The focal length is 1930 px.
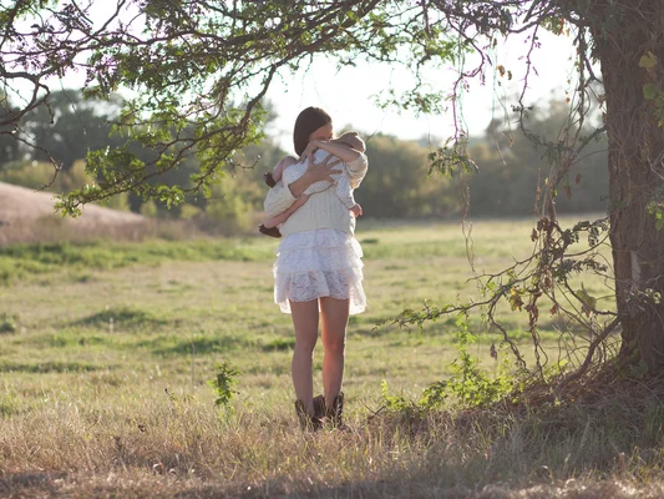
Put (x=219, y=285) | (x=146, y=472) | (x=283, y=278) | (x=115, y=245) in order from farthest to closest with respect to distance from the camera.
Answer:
(x=115, y=245) > (x=219, y=285) > (x=283, y=278) > (x=146, y=472)

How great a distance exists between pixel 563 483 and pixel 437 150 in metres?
3.43

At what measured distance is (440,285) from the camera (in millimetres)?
39761

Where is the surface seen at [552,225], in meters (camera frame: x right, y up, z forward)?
(1.32, 0.15, 11.59)

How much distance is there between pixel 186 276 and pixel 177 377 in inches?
1039

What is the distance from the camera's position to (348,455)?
32.3ft

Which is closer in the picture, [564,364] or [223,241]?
[564,364]

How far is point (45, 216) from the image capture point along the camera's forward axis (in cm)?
6089

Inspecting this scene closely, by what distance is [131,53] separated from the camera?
37.8 ft

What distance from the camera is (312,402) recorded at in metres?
11.5

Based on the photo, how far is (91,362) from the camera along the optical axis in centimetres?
2245

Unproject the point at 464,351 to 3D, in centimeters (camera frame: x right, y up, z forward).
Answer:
(86, -66, 1259)

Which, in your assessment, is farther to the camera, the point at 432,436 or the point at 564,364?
the point at 564,364

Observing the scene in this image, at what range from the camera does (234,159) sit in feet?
48.6

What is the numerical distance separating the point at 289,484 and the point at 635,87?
13.1 ft

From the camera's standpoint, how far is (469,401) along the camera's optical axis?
1227 cm

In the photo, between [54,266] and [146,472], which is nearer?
[146,472]

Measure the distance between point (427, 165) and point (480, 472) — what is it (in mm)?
3038

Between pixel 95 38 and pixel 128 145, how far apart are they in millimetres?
2166

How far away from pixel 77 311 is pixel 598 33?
21.6 m

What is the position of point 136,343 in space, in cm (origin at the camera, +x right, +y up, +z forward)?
(-262, -126, 2592)

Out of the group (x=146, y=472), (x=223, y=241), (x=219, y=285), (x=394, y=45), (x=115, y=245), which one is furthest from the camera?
(x=223, y=241)

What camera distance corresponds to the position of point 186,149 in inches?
530
